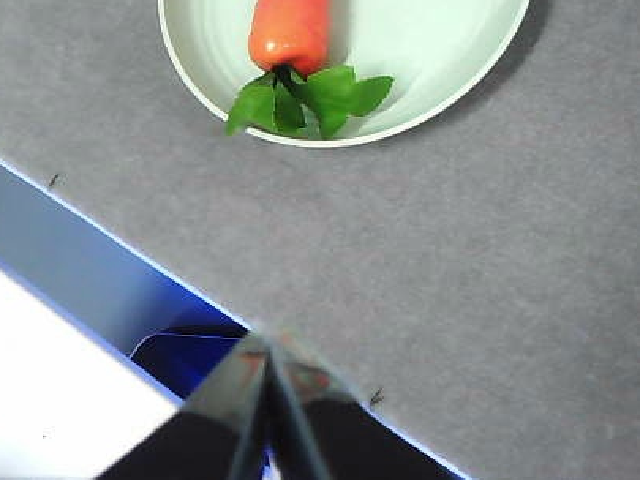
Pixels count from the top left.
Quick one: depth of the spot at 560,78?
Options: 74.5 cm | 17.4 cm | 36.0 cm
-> 36.0 cm
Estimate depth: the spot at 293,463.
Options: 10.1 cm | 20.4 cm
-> 10.1 cm
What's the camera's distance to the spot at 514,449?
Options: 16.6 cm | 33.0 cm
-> 33.0 cm
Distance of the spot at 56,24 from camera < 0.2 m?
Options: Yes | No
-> No
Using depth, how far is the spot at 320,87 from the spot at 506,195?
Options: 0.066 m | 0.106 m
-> 0.106 m
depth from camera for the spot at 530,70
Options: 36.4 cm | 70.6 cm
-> 36.4 cm
